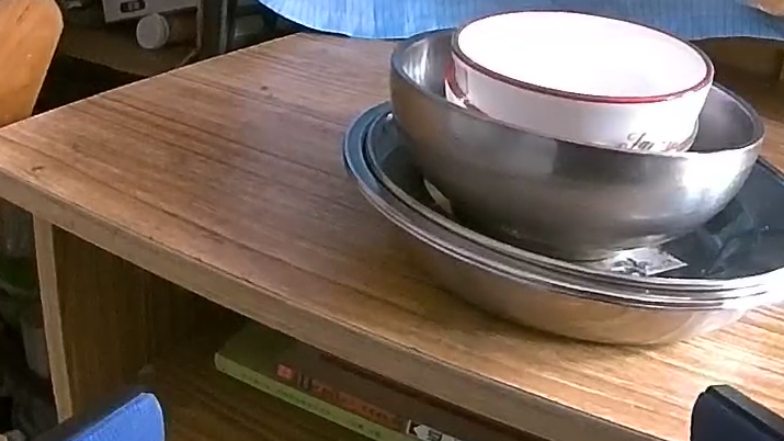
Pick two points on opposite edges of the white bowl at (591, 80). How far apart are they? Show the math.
Physical span: about 8.0 cm
Edges: (450, 59), (705, 96)
Span in pixels = sqrt((705 - 450)^2 + (96 - 59)^2) = 258 px
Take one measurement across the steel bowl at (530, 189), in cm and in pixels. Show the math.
Physical span: about 10.6 cm
Edges: (397, 122), (737, 192)
Span in pixels = sqrt((737 - 397)^2 + (192 - 122)^2) = 347 px
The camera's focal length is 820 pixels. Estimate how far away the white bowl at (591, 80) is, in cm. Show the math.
Depth = focal length * physical span / span in pixels = 820 * 8.0 / 258 = 25.4 cm
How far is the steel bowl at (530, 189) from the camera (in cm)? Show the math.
Depth = focal length * physical span / span in pixels = 820 * 10.6 / 347 = 25.0 cm
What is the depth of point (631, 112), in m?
0.235
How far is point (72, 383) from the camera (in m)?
0.353
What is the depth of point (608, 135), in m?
0.236
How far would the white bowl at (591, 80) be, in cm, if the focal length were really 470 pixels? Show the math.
Depth = focal length * physical span / span in pixels = 470 * 8.0 / 258 = 14.6 cm
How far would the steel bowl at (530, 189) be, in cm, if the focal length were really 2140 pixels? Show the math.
Depth = focal length * physical span / span in pixels = 2140 * 10.6 / 347 = 65.4 cm
